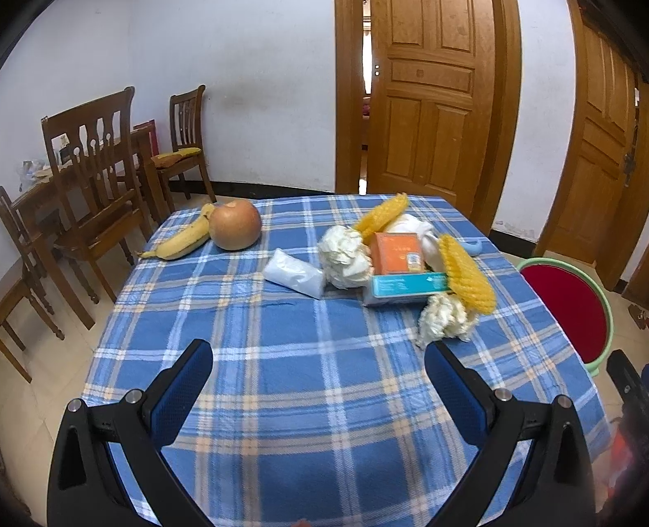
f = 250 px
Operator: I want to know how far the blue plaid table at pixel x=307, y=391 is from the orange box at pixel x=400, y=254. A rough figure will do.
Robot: 0.15 meters
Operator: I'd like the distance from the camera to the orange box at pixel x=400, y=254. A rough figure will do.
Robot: 0.23 meters
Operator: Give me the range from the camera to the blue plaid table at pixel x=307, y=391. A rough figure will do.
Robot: 0.18 meters
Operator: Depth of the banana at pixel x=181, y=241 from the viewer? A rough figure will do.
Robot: 0.31 meters
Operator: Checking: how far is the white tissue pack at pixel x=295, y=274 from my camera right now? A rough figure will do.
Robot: 0.26 meters
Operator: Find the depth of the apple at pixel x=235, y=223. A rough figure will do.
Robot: 0.30 meters
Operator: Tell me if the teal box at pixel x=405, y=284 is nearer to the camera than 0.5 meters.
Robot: yep
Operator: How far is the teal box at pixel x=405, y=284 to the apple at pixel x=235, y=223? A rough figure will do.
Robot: 0.21 meters
